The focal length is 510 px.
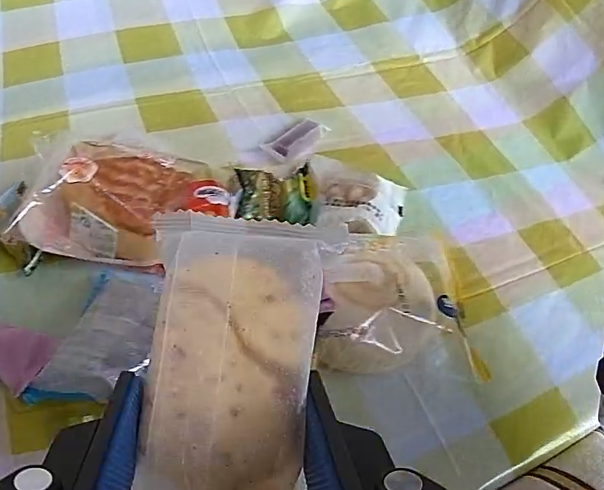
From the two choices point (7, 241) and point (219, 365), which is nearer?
point (219, 365)

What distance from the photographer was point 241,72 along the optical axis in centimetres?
43.7

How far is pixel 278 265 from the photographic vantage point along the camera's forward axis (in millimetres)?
127

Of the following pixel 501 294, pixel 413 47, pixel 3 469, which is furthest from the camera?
pixel 413 47

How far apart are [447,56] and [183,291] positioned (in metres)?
0.46

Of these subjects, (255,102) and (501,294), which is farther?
(255,102)

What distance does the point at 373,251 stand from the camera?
0.24 m

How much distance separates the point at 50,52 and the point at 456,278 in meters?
0.40

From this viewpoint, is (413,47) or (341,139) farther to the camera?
(413,47)

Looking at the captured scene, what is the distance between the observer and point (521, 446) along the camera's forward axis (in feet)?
0.76

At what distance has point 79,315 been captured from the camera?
9.61 inches

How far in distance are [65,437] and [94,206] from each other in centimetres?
16.9

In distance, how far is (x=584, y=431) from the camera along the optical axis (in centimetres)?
24.5

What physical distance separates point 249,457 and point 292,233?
0.188 ft

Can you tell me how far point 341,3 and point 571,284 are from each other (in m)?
0.38

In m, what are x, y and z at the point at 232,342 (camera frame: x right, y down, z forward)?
(-0.016, 0.023, 0.116)

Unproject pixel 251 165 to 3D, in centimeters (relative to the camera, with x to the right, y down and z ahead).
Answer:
(-3.5, -5.6, 34.7)

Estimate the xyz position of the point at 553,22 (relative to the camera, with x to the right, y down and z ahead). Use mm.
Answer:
(265, -224, 436)

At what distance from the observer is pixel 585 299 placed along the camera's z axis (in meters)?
0.31

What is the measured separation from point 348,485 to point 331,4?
0.53 metres

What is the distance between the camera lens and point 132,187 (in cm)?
24.1

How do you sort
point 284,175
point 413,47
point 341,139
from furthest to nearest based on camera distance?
point 413,47, point 341,139, point 284,175

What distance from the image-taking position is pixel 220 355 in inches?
4.48
